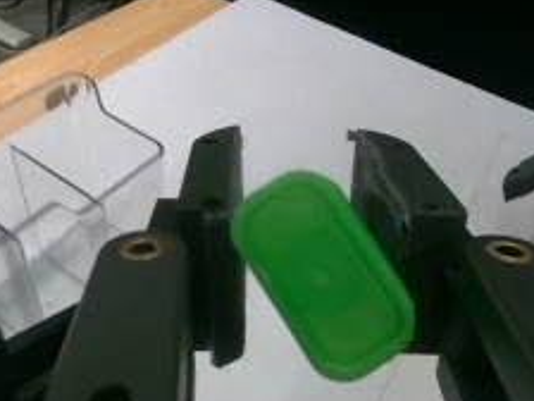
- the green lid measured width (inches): 0.7
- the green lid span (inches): 1.3
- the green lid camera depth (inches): 3.2
